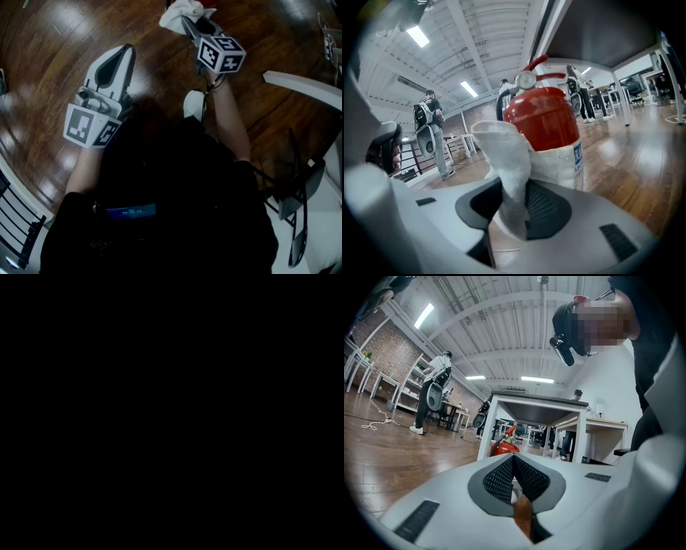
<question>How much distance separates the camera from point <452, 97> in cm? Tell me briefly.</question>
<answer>From where the picture was taken, point <452, 97> is about 298 cm away.</answer>
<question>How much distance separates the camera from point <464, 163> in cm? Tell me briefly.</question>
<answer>From where the picture was taken, point <464, 163> is about 164 cm away.</answer>
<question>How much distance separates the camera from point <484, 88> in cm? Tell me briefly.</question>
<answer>From where the picture was taken, point <484, 88> is about 366 cm away.</answer>
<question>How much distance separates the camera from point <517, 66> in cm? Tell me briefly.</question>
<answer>From where the picture was taken, point <517, 66> is about 277 cm away.</answer>
